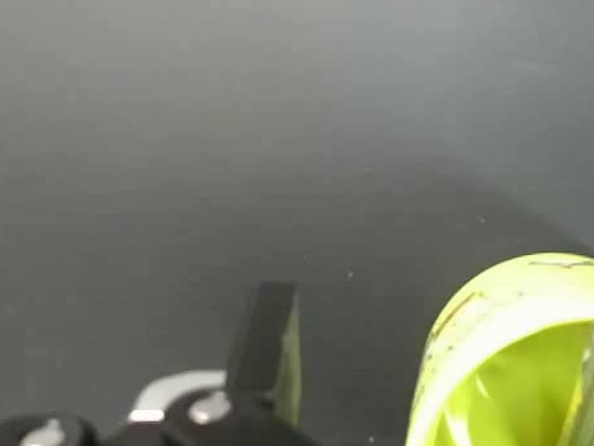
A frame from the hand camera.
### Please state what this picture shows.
The picture shows a dark grey surface with a scuffed, yellow-green, cup-like object at the lower right and part of a gripper at the bottom left.

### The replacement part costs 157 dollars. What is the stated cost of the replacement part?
The stated cost of the replacement part is 157 dollars.

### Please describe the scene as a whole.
The image shows a plain, dark grey surface with a few small pale specks on it. A bright yellow-green, hollow object with a rounded rim and dark scuff marks is partly visible in the lower right corner. Black and metallic parts of a gripper appear along the bottom edge on the left.

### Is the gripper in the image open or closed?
It is not possible to tell with certainty, as only part of the gripper is visible at the bottom edge of the image.

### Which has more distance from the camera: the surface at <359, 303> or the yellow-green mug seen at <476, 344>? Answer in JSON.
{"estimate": "surface at <359, 303>"}

